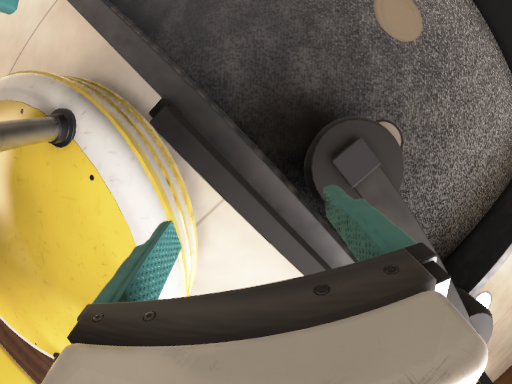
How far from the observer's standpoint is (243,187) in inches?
8.26

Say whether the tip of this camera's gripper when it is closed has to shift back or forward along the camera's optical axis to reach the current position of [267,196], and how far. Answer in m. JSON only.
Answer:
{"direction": "forward", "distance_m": 0.070}

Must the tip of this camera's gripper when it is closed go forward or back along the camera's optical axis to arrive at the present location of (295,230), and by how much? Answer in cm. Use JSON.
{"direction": "forward", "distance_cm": 8.1}

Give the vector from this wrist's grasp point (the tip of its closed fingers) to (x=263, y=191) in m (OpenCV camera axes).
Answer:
(0.012, -0.020, 0.068)

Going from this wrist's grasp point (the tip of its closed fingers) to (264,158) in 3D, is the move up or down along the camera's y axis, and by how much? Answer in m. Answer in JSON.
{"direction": "up", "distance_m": 0.056}

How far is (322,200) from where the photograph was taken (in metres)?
0.260

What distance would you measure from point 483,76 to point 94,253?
68.8cm

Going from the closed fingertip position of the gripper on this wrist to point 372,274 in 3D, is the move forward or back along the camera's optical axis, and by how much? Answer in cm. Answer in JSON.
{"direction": "back", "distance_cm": 12.0}

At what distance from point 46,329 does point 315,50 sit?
66.4 cm

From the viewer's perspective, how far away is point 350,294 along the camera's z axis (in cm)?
6.0

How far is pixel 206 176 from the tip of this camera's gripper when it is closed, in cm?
5.2

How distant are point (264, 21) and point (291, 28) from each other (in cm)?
3.7

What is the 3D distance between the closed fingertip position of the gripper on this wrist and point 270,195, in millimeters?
74

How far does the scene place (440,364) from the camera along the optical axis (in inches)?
1.24

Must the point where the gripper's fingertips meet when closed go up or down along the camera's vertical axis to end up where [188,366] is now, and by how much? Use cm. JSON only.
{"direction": "down", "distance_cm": 1.9}

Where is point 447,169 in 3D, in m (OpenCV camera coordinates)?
(0.323, -0.038, 0.354)

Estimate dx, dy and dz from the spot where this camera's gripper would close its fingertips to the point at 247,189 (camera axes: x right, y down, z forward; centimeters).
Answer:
(-0.2, -2.2, 2.7)

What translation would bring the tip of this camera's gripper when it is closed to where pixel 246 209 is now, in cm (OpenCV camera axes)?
(-0.3, -0.5, 3.0)

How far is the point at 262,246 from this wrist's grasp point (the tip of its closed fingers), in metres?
0.341

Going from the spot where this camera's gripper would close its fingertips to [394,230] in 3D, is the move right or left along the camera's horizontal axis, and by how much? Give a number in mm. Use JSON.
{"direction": "right", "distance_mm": 65}
